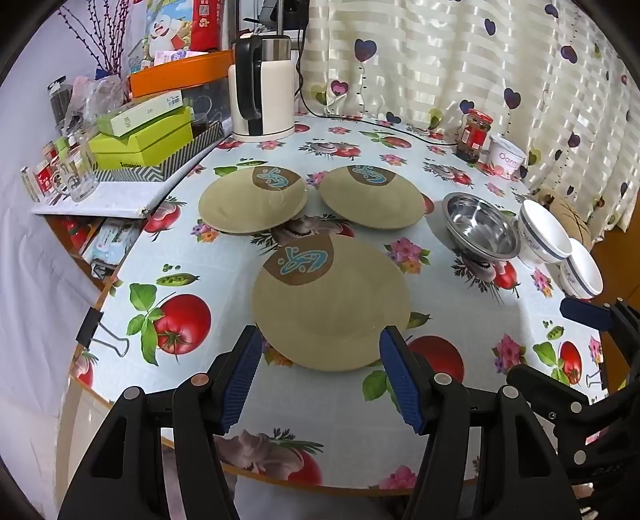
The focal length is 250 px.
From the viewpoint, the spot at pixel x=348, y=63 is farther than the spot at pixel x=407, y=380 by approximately 38.5 centimeters.
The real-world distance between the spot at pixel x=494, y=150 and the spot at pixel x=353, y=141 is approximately 36.5 centimeters.
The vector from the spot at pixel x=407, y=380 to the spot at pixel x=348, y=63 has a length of 68.4 centimeters.
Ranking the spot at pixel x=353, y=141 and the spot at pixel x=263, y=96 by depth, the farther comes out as the spot at pixel x=353, y=141.
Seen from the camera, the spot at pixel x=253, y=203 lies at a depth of 31.2 centimeters.
